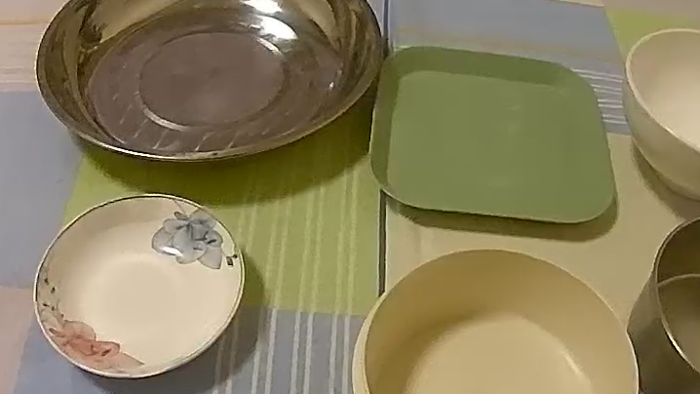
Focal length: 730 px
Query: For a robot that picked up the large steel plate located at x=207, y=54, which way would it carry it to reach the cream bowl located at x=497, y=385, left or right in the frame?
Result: Right
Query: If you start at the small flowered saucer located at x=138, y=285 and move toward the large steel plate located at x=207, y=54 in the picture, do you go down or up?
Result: Up
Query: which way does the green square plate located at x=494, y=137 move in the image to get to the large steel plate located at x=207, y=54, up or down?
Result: Up
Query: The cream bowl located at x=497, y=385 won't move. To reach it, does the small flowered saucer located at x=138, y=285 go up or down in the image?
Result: Down
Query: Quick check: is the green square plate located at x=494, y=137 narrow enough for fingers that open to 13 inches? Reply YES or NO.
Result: YES
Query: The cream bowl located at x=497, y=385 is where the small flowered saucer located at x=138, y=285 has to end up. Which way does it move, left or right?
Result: Right
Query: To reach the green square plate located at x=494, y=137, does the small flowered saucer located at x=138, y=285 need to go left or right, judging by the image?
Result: Right
